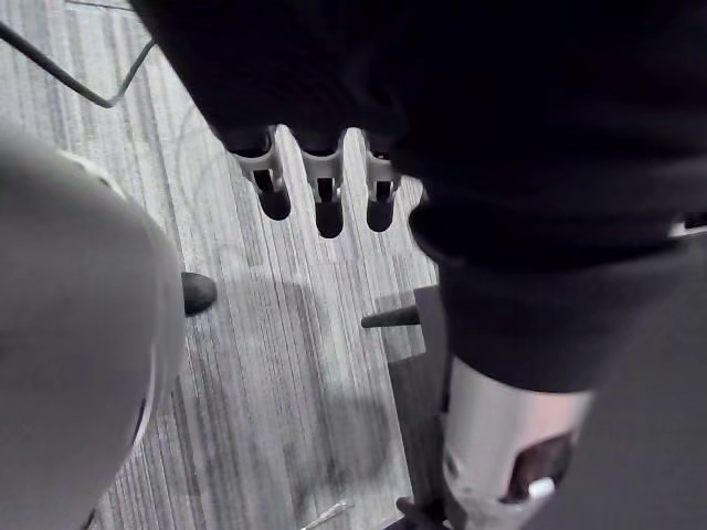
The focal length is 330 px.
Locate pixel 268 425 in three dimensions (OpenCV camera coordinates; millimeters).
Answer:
(-147, 234, 529)

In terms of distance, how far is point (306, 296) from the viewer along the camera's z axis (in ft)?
1.914

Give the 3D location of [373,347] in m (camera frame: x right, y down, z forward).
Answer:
(0.022, 0.134, 0.639)

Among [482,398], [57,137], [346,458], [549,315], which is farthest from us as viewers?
[346,458]

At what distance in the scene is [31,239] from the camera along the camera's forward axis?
0.465ft

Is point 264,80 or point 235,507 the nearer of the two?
point 264,80

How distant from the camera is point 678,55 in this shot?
0.039m

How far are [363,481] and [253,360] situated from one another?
0.299 meters

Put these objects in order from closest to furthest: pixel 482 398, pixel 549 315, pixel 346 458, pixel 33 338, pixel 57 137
pixel 549 315 < pixel 482 398 < pixel 33 338 < pixel 57 137 < pixel 346 458

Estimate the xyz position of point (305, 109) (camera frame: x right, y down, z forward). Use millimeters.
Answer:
(-13, -39, 78)

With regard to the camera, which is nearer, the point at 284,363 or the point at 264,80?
the point at 264,80

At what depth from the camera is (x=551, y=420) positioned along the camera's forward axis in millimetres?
102

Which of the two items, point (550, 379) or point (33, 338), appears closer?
point (550, 379)

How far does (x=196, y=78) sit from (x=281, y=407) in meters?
0.540

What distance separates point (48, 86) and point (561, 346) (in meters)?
0.661

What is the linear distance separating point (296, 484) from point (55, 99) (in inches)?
25.96

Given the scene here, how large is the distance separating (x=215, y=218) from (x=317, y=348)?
271mm

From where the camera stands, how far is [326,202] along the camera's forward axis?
0.570ft

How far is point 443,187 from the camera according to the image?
67 mm

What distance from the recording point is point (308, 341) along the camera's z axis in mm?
577

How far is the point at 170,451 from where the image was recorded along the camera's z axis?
46.3 cm

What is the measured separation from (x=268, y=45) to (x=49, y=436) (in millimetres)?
185

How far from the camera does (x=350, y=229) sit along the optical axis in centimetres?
64.1
